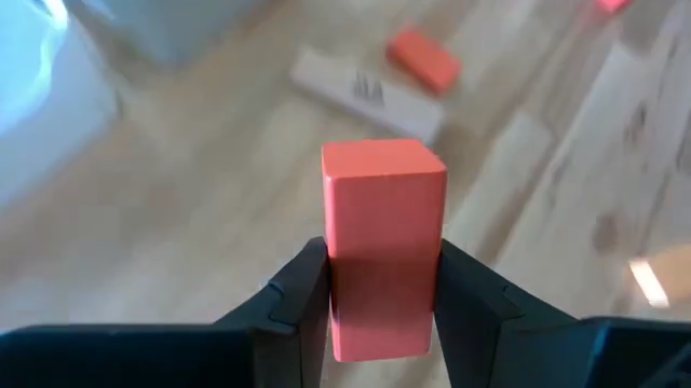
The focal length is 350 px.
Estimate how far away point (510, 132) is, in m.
0.287
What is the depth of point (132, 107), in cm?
25.1
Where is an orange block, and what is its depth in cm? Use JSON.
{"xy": [414, 52], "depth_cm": 28.5}
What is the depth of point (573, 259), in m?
0.256
